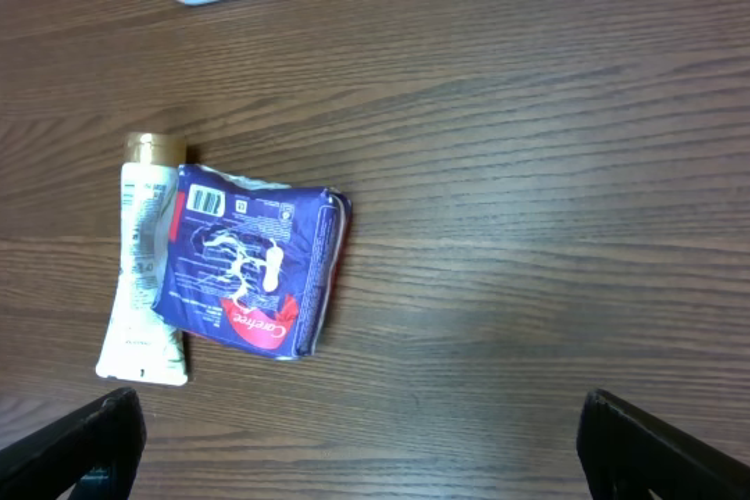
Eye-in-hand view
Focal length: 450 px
Prompt: Left of the end effector or right of it, where's the barcode at [206, 199]?
Response: left

Prompt: Along the direction of approach, how far does the barcode at [206, 199] lie ahead of the tips?
Response: 9.7 inches

Prompt: What lateral offset separates the tube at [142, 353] from the gripper's fingertips?
Response: 7.3 inches left

Prompt: Moving forward 20 inches along where it's aimed, does the hand stay short of the purple pack?
Response: no

Prompt: The purple pack is on the left or the right of the end effector?
Response: left

